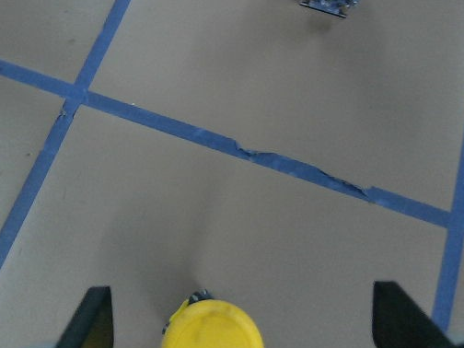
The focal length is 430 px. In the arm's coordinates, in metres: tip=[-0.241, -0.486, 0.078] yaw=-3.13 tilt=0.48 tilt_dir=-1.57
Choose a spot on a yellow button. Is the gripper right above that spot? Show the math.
Yellow button: pixel (211, 330)
Spot straight below the gripper: (231, 298)
Error right in the image ≈ -0.010 m
Error up in the image ≈ -0.013 m
Image right, in the arm's axes = (cos(yaw), sin(yaw)) = (cos(-3.13), sin(-3.13)) = (-1.000, -0.012)
Image up, in the arm's axes = (-sin(yaw), cos(yaw)) = (0.012, -1.000)
Move = error right * image right + error up * image up = -0.010 * (-1.000, -0.012) + (-0.013) * (0.012, -1.000) = (0.010, 0.013) m
Goal = tip + move = (-0.241, -0.486) + (0.010, 0.013) = (-0.231, -0.473) m
Distance to move = sqrt(0.010^2 + 0.013^2) = 0.016 m
Lined up (within 0.02 m)? 0.016 < 0.02, so yes
